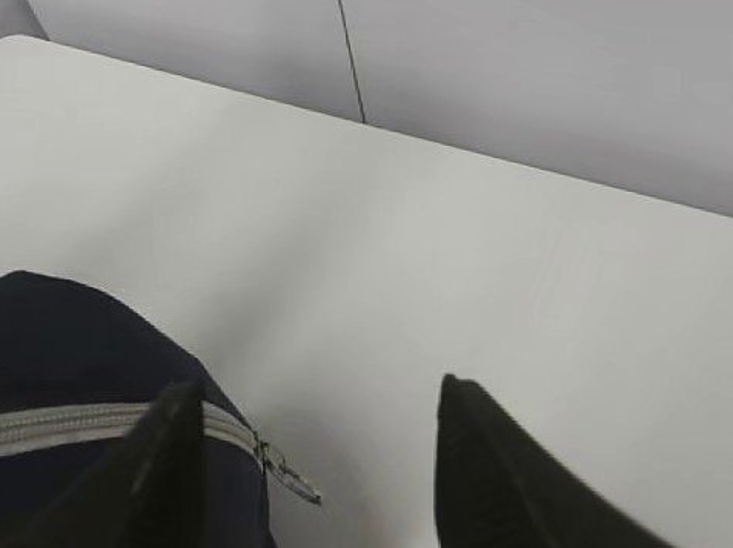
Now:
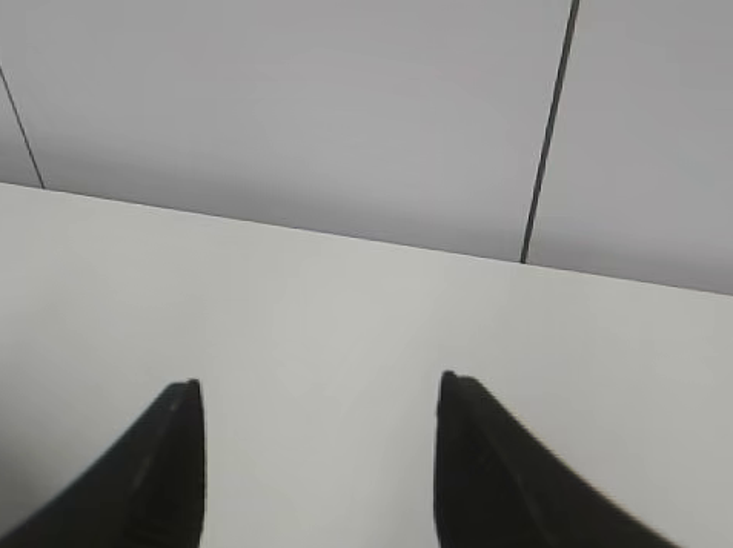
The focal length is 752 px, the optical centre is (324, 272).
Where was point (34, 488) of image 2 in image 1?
[345, 463]
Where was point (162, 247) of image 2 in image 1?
[489, 205]
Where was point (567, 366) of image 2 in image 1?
out of view
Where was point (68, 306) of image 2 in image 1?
[385, 262]
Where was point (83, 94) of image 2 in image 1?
[422, 24]
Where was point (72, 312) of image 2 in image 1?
[389, 270]
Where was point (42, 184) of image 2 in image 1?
[361, 118]
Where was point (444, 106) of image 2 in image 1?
out of view
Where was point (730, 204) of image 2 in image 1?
out of view
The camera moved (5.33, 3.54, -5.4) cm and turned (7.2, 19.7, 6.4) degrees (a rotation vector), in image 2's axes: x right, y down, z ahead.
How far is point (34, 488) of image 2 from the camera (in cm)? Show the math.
Same point in image 1: (345, 463)
Lens distortion: small
With the camera's turn undone = (345, 463) rotated by (-7.2, -19.7, -6.4) degrees = (103, 591)
Shift in y = 591 − 488 = 103 px
Pixels from centre = 591 − 272 = 319 px
Depth = (focal length × move down − pixels from centre × move ahead) / shift = (752 × 3.54 − 319 × (-5.4)) / 103 = (2662.08 − (-1722.6)) / 103 = 4384.68 / 103 = 42.6 cm
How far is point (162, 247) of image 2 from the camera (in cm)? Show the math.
Same point in image 1: (489, 205)
Lens distortion: small
With the camera's turn undone = (489, 205) rotated by (-7.2, -19.7, -6.4) degrees = (224, 297)
Shift in x = 224 − 162 = 62 px
Pixels from centre = 224 − 324 = -100 px
Depth = (focal length × move right − pixels from centre × move ahead) / shift = (752 × 5.33 − (-100) × (-5.4)) / 62 = (4008.16 − 540) / 62 = 3468.16 / 62 = 55.9 cm
